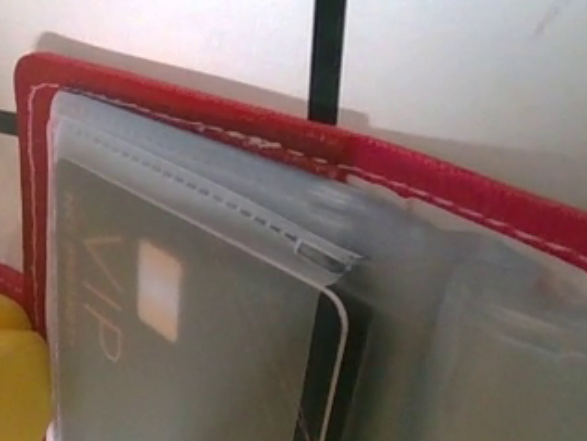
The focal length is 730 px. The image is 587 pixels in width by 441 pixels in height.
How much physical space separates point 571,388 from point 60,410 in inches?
3.12

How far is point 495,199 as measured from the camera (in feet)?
0.239

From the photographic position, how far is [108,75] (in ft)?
0.336

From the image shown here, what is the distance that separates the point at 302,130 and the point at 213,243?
0.016m

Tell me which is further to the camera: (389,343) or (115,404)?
(115,404)

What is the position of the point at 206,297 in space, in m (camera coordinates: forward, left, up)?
(0.084, 0.010, -0.009)

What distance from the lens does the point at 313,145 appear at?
83 millimetres

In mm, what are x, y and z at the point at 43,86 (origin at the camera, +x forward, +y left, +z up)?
(111, 38, 21)

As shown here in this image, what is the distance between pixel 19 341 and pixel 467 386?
7.1 cm

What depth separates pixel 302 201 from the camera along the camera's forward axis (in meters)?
0.080

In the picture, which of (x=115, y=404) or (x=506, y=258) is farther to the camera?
(x=115, y=404)

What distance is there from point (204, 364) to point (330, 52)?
3.8 cm

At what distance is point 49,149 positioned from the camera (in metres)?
0.112

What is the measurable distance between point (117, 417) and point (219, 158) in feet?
0.134

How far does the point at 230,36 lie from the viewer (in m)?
0.090

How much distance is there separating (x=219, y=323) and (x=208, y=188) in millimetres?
16

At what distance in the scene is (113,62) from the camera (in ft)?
0.338

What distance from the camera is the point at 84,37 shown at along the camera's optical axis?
0.106 meters

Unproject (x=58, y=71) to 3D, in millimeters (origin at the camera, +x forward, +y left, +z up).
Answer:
(109, 35, 22)

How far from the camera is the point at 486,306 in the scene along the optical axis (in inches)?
2.80

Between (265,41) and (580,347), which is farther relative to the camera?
(265,41)
